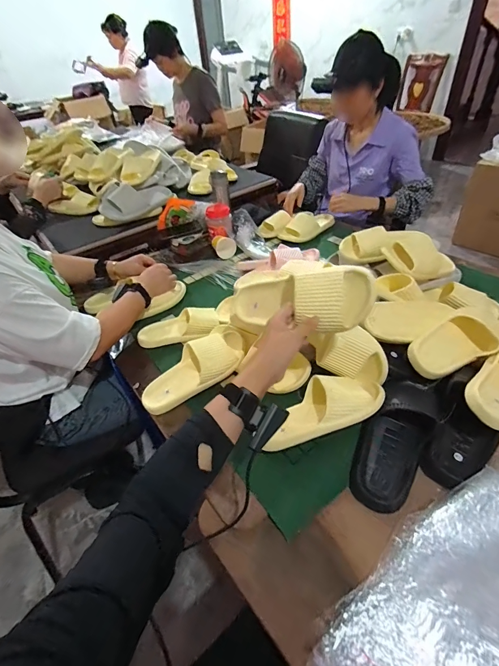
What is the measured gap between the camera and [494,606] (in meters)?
0.41

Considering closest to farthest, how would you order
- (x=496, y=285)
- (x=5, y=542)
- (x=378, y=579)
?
(x=378, y=579) → (x=496, y=285) → (x=5, y=542)

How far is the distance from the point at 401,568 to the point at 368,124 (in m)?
1.26

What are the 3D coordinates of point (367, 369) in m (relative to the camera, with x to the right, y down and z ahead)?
(0.223, 0.069, 0.627)

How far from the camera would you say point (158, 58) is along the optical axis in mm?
1602

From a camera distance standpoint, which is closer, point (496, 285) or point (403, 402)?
point (403, 402)

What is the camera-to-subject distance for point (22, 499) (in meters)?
0.82

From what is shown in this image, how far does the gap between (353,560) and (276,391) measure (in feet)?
0.96

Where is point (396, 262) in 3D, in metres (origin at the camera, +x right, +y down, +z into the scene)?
(0.337, -0.161, 0.758)

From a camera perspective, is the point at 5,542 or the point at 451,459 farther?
the point at 5,542

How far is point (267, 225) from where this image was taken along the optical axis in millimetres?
1209

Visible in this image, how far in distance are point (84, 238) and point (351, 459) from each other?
110.4 centimetres

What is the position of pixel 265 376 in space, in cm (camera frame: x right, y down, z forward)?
(2.2, 6.0, 45.9)

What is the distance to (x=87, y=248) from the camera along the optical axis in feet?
3.58

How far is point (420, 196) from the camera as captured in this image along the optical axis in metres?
1.12

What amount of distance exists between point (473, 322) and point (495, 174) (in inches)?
62.58

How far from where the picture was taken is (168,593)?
95.4 cm

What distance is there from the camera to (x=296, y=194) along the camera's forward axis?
47.79 inches

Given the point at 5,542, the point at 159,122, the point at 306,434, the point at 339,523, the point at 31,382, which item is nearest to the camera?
the point at 339,523

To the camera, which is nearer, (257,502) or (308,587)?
(308,587)

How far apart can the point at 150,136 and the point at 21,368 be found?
5.183 ft

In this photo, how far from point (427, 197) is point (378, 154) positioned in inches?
8.85

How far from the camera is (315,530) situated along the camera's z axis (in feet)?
1.64
